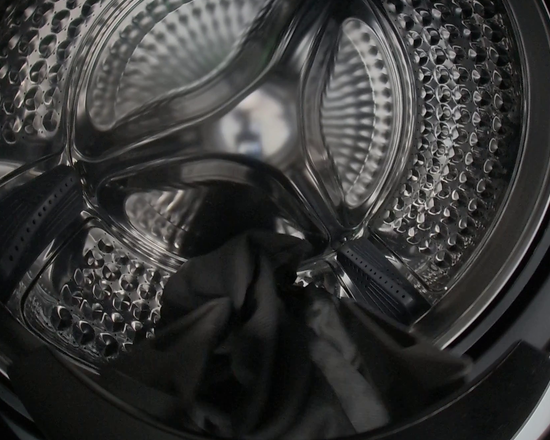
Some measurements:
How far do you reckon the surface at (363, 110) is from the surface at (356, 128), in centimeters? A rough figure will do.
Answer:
3 centimeters
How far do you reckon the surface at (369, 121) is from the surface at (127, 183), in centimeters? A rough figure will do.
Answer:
35 centimeters
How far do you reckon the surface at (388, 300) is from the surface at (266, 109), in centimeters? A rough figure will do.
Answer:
26 centimeters
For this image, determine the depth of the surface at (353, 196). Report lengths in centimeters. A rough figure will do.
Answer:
27 centimeters
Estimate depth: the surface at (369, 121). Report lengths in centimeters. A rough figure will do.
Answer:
21 centimeters
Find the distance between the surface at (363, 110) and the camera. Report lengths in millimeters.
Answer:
202 millimeters
